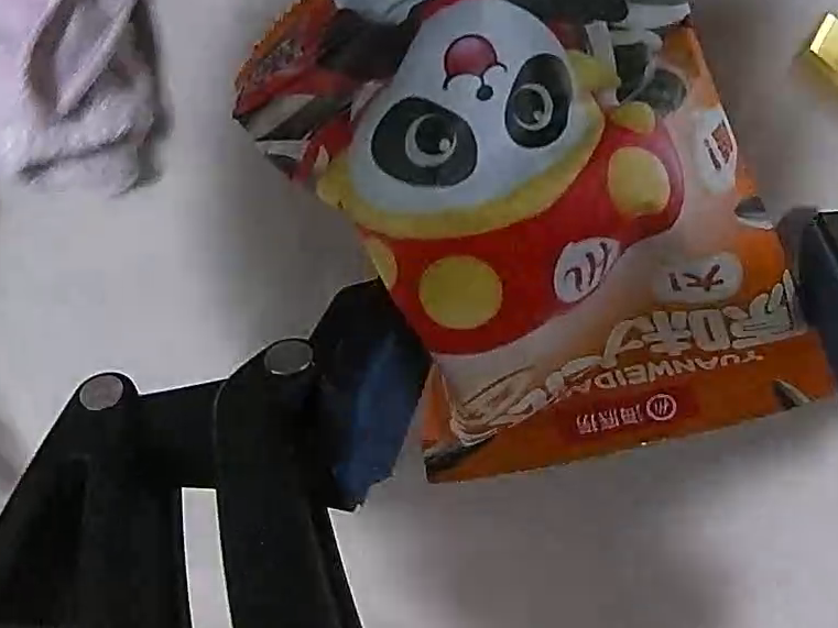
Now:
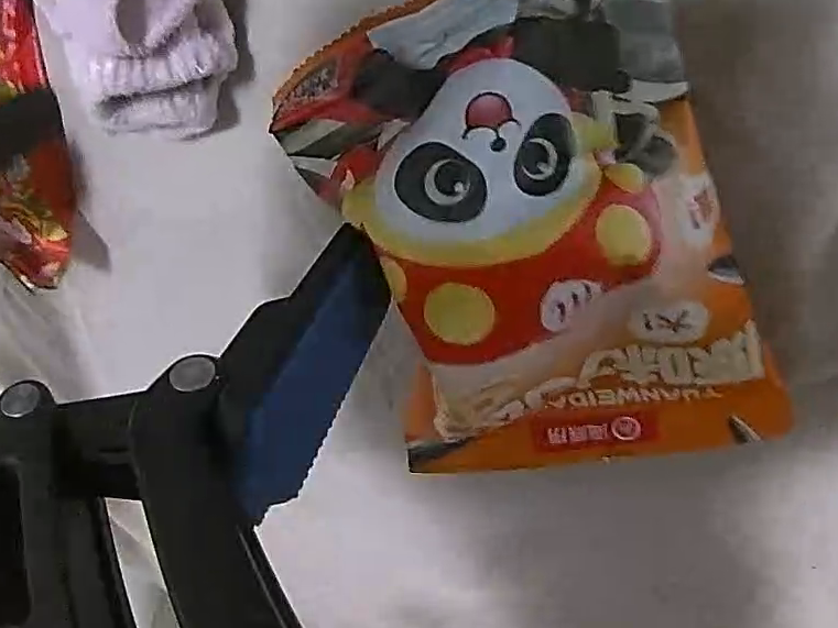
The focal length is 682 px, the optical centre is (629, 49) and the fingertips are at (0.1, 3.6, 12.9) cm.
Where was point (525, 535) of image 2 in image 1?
[490, 562]
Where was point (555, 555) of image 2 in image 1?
[525, 582]
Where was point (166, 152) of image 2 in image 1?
[91, 211]
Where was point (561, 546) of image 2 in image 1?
[532, 570]
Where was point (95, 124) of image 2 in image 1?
[16, 189]
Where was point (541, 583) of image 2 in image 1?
[510, 615]
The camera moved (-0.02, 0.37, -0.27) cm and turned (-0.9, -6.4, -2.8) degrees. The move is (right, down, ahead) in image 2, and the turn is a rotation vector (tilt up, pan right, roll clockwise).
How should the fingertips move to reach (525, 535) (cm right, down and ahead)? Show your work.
In image 1: (490, 562)
Lens distortion: too large to triangulate
Depth by eye ~ 14.3 cm
Right of the camera ~ -2.7 cm
Down from the camera ~ 12.7 cm
Offset = (right, down, depth) - fingertips = (-2.7, 12.7, 14.3) - (0.1, 3.6, 12.9) = (-2.8, 9.1, 1.4) cm
Is that point where the fingertips would close? no
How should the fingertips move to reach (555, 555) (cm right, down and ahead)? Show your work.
In image 1: (525, 582)
Lens distortion: too large to triangulate
Depth by eye ~ 14.4 cm
Right of the camera ~ -2.0 cm
Down from the camera ~ 13.6 cm
Offset = (right, down, depth) - fingertips = (-2.0, 13.6, 14.4) - (0.1, 3.6, 12.9) = (-2.1, 10.0, 1.5) cm
Is that point where the fingertips would close? no
